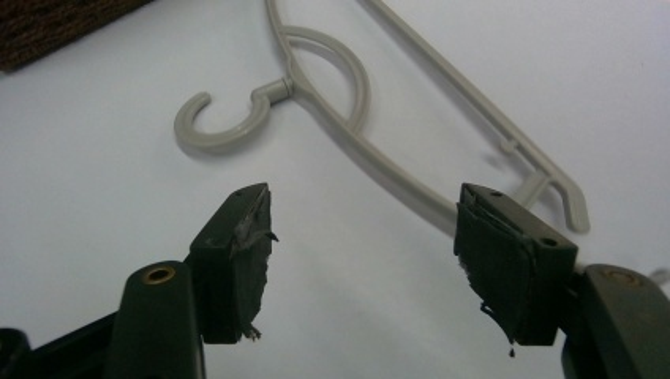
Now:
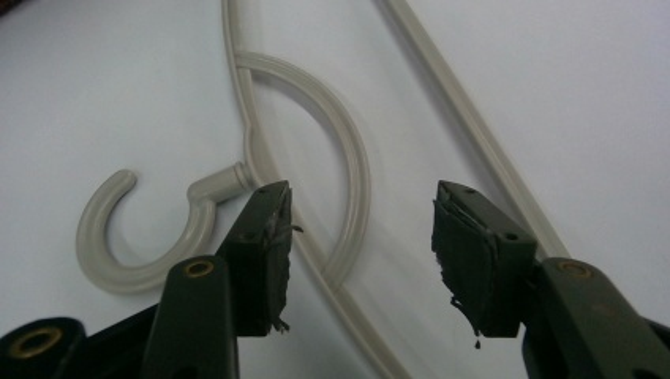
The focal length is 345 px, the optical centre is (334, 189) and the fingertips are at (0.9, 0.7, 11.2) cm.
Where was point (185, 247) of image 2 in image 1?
[250, 122]
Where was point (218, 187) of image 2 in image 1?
[273, 89]
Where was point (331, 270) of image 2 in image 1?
[351, 124]
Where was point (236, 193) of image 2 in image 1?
[283, 96]
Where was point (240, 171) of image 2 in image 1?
[287, 80]
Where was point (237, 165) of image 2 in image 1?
[285, 77]
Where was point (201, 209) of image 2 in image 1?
[262, 101]
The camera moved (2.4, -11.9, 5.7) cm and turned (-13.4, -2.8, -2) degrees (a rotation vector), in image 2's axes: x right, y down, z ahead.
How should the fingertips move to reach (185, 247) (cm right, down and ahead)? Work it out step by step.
In image 1: (250, 122)
Lens distortion: small
Without the rotation = (250, 122) rotated by (13.4, 2.8, 2) degrees = (266, 31)
Disparity in y = 31 − 247 = -216 px
Pixels from centre = 31 − 189 = -158 px
Depth = (focal length × move down − pixels from centre × move ahead) ÷ disparity = (345 × (-11.9) − (-158) × 5.7) ÷ (-216) = (-4105.5 − (-900.6)) ÷ (-216) = -3204.9 ÷ (-216) = 14.8 cm
Right of the camera = (x − centre x) × depth ÷ focal length = (185 − 334) × 14.8 ÷ 345 = -6.4 cm
Down from the camera = (y − centre y) × depth ÷ focal length = (247 − 189) × 14.8 ÷ 345 = 2.5 cm
Offset = (right, down, depth) − fingertips = (-6.4, 2.5, 14.8) − (0.9, 0.7, 11.2) = (-7.3, 1.8, 3.6) cm
Between the fingers? no
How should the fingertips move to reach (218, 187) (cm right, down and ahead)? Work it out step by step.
In image 1: (273, 89)
Lens distortion: small
Without the rotation = (273, 89) rotated by (13.4, 2.8, 2) degrees = (290, -8)
Disparity in y = -8 − 187 = -195 px
Pixels from centre = -8 − 189 = -197 px
Depth = (focal length × move down − pixels from centre × move ahead) ÷ disparity = (345 × (-11.9) − (-197) × 5.7) ÷ (-195) = (-4105.5 − (-1122.9)) ÷ (-195) = -2982.6 ÷ (-195) = 15.3 cm
Right of the camera = (x − centre x) × depth ÷ focal length = (218 − 334) × 15.3 ÷ 345 = -5.1 cm
Down from the camera = (y − centre y) × depth ÷ focal length = (187 − 189) × 15.3 ÷ 345 = -0.1 cm
Offset = (right, down, depth) − fingertips = (-5.1, -0.1, 15.3) − (0.9, 0.7, 11.2) = (-6.0, -0.8, 4.1) cm
Between the fingers? no
